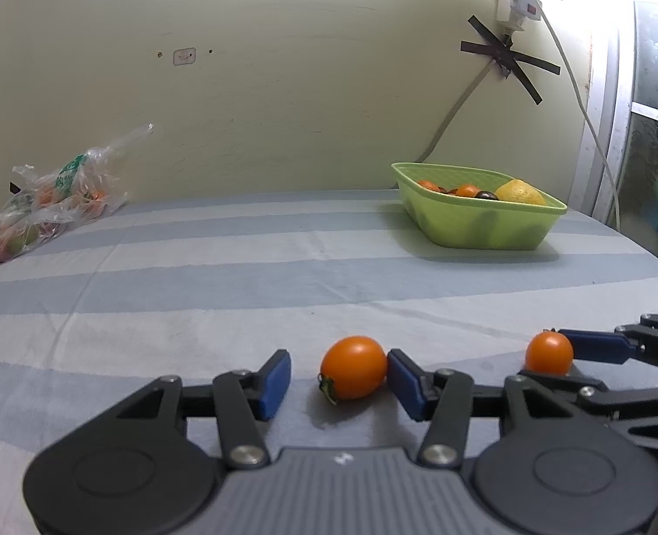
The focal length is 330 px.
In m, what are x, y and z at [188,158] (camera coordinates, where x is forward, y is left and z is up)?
(0.448, 0.214, 0.168)

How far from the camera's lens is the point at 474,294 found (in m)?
0.233

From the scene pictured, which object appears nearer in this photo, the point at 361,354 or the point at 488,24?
the point at 361,354

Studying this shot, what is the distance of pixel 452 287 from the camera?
0.242 meters

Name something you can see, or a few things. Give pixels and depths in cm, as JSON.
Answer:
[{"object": "green basket", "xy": [489, 232], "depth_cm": 28.7}, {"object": "orange cherry tomato", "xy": [353, 366], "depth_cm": 14.0}]

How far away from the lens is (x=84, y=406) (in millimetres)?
132

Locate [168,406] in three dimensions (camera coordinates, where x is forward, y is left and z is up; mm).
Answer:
(77, 45, -38)

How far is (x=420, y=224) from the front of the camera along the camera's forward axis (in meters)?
0.330

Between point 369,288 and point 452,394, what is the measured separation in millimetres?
156

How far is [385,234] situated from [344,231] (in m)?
0.042

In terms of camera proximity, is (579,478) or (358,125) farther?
(358,125)

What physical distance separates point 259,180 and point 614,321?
0.488 metres

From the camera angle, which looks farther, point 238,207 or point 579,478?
point 238,207

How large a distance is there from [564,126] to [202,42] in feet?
2.212

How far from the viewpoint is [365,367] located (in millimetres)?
141

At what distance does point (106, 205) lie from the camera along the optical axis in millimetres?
405

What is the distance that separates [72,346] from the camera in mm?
170

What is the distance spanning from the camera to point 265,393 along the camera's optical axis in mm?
107
